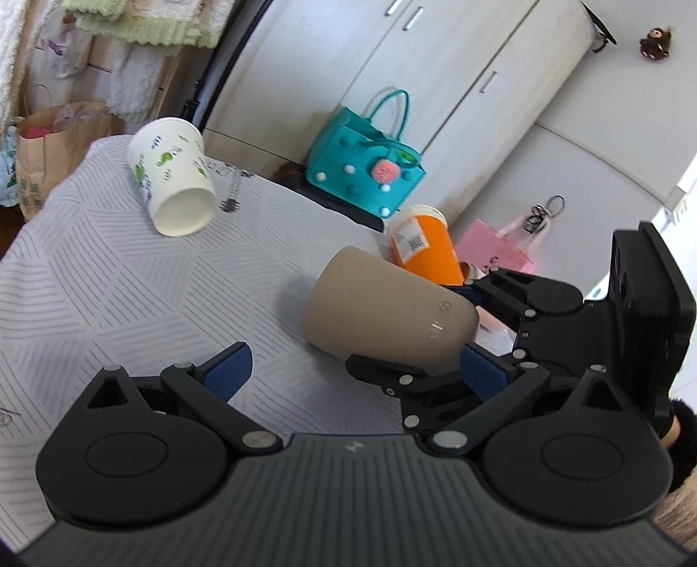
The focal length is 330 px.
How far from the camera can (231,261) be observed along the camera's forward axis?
0.810ft

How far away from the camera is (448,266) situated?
0.345 metres

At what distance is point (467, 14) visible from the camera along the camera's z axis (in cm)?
73.9

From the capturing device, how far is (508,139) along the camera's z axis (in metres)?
1.111

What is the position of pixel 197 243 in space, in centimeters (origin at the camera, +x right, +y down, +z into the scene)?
(-12.3, -2.1, 23.7)

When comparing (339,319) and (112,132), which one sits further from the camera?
(112,132)

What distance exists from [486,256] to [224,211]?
38.22 inches

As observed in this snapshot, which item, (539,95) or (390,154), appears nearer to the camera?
(390,154)

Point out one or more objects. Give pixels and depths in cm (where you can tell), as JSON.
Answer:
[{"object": "orange cup", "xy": [425, 244], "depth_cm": 36.1}, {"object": "grey-striped white cloth", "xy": [87, 283], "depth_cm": 15.0}, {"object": "paper bag", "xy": [49, 139]}, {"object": "teal bag", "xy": [363, 171], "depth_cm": 84.5}]

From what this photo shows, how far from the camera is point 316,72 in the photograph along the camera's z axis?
801mm

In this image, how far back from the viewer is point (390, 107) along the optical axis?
914mm

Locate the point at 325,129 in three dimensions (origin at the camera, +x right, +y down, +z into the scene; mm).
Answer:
(-77, -399, 869)

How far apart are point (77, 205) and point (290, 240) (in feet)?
0.667

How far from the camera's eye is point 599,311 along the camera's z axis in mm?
160

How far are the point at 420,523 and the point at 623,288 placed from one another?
0.163 m

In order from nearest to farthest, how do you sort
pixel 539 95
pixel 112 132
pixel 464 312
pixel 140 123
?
pixel 464 312
pixel 112 132
pixel 140 123
pixel 539 95

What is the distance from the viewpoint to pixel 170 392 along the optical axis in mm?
79

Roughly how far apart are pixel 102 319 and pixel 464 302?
0.715 feet
